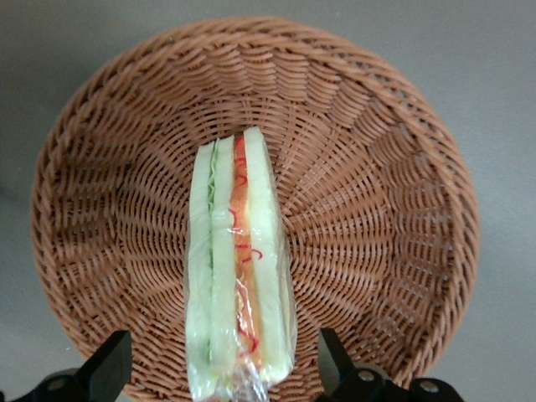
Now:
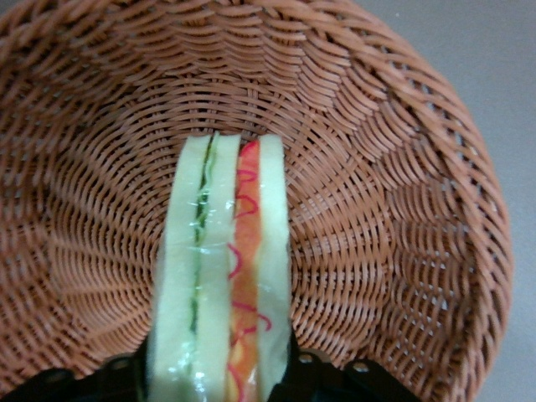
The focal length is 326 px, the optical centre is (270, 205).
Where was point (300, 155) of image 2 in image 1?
[293, 138]
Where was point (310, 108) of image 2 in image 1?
[291, 102]
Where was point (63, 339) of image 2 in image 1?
[153, 331]
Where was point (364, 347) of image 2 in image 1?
[387, 274]
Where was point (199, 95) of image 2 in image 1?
[208, 116]
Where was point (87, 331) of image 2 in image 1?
[169, 321]
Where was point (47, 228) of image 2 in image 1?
[121, 248]
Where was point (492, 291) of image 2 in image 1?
[459, 195]
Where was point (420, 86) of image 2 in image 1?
[361, 65]
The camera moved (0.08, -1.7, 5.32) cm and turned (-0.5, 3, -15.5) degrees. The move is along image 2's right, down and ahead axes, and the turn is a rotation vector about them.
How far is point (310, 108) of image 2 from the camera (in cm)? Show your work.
In image 1: (291, 102)
Lens distortion: small
Corrected for the turn = (291, 102) rotated by (0.5, -3, 15.5) degrees = (301, 106)
Disparity in x = 301 − 310 = -9 px, too small to triangulate
Depth by eye ≈ 17.3 cm
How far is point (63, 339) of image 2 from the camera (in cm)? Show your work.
In image 1: (153, 331)
Lens distortion: small
Corrected for the turn = (153, 331) rotated by (0.5, -3, 15.5) degrees = (104, 292)
Disparity in y = 292 − 339 = -47 px
Pixels from centre = 292 − 205 = 87 px
Depth = (focal length × move down − pixels from centre × move ahead) ÷ disparity = (326 × (-1.7) − 87 × 5.32) ÷ (-47) = (-554.2 − 462.84) ÷ (-47) = -1017.04 ÷ (-47) = 21.6 cm
